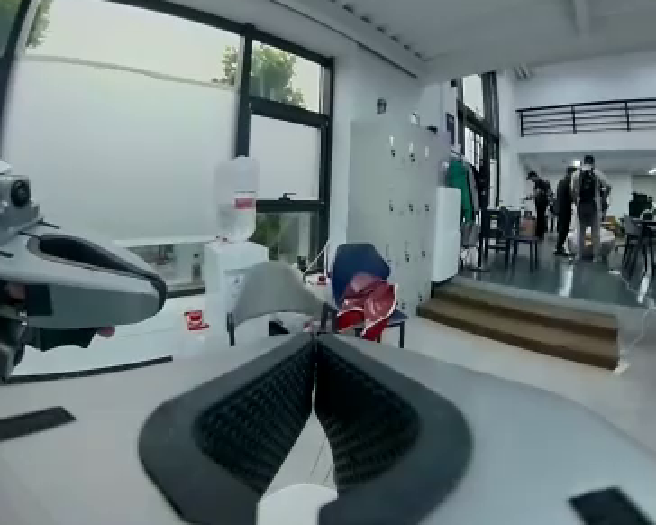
> How far away does point (155, 356) sit from the point where this was shot? Round it.
1.6 m
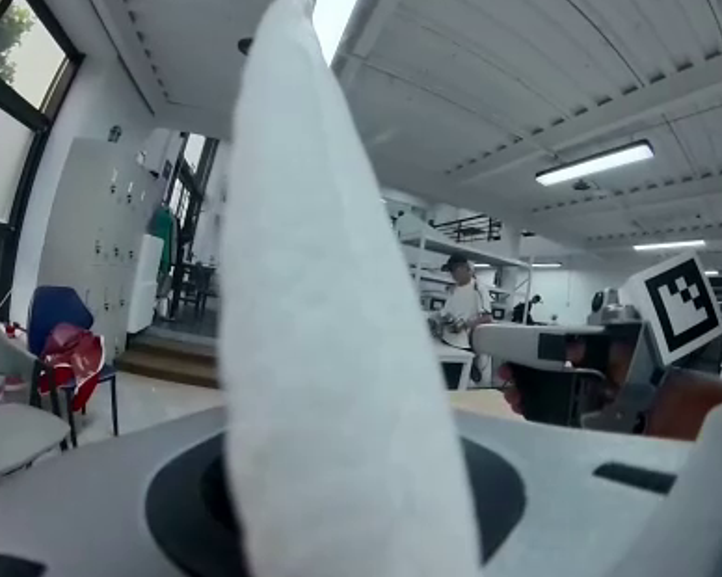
> How far away does point (151, 200) sit from the point where this was shot? Round it.
2.2 m
